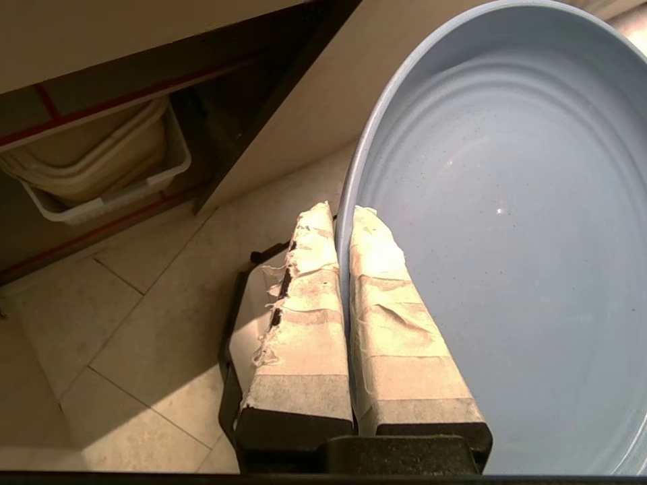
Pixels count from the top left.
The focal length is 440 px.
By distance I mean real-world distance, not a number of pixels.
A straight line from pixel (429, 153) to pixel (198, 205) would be 29.5 in long.
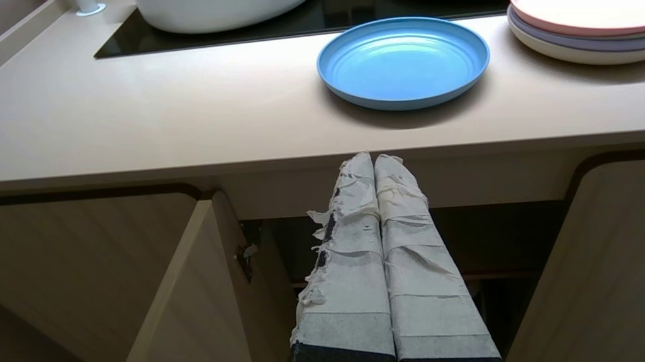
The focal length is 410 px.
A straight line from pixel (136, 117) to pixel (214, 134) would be 4.7 in long.
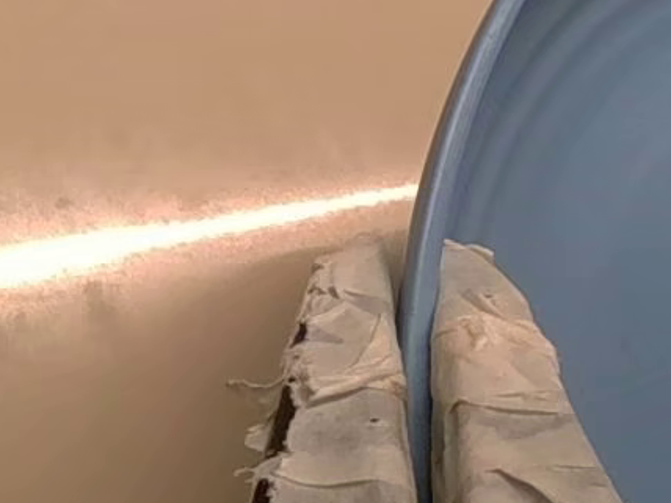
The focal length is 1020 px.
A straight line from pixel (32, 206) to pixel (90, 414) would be 1.7 in long.
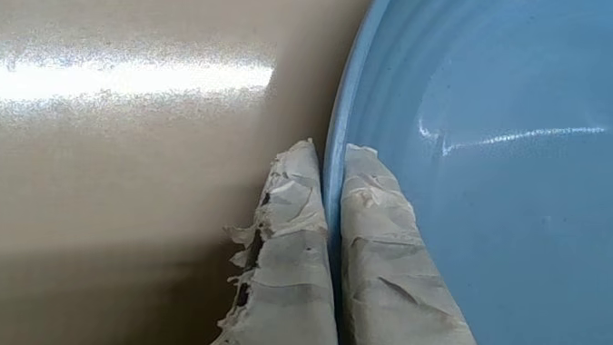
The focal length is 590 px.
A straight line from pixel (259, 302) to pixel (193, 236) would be 1.7 in long.
